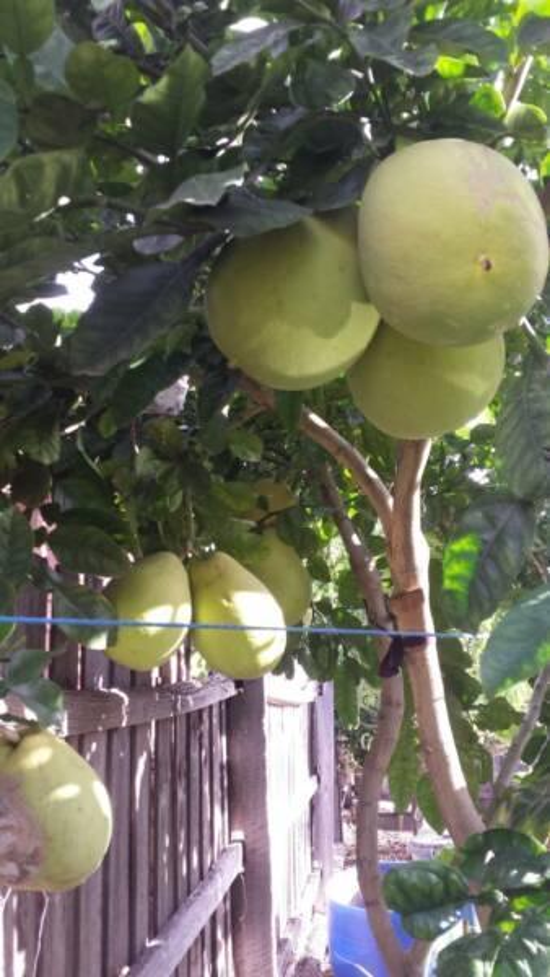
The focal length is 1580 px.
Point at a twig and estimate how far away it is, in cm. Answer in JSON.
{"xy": [334, 451], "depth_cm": 186.1}
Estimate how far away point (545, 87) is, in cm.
154.9
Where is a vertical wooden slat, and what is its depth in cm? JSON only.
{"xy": [140, 829], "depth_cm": 264.2}
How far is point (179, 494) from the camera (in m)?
1.831
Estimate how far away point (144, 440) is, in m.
1.837
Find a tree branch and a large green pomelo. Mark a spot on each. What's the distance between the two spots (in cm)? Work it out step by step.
Tree branch: pixel (379, 738), depth ≈ 201.5 cm
Large green pomelo: pixel (292, 303), depth ≈ 134.5 cm
Difference across the image ≈ 49.1 cm
Depth difference = 201.5 − 134.5 = 67.0 cm
Straight-line distance = √(difference across the image² + depth difference²) = √(49.1² + 67.0²) = 83.1 cm
